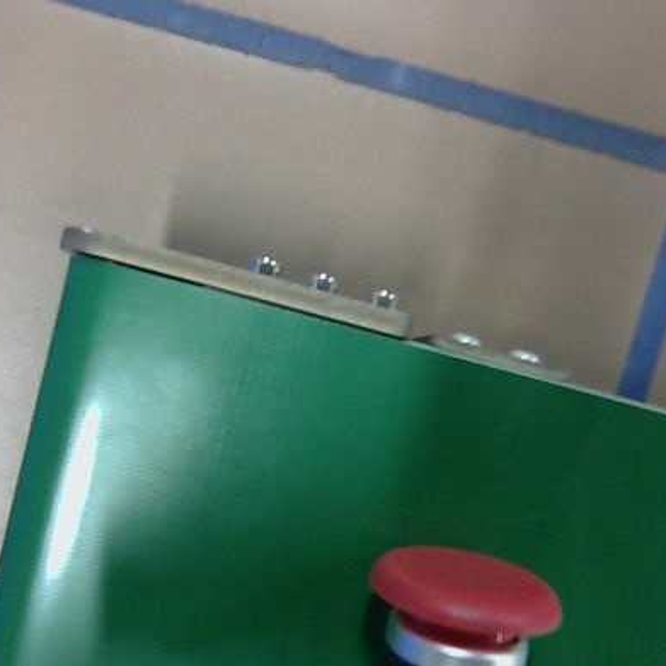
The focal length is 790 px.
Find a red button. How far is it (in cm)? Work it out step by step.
Pixel: (452, 588)
Edges: (371, 574), (560, 611)
Size in pixels = √((560 - 371)² + (611 - 574)²) = 193 px
Actual size ≈ 4.2 cm
Depth = focal length × actual size / size in pixels = 790 × 4.2 / 193 = 17.2 cm
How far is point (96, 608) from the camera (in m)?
0.181
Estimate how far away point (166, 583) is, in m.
0.181
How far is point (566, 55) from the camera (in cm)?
24.0
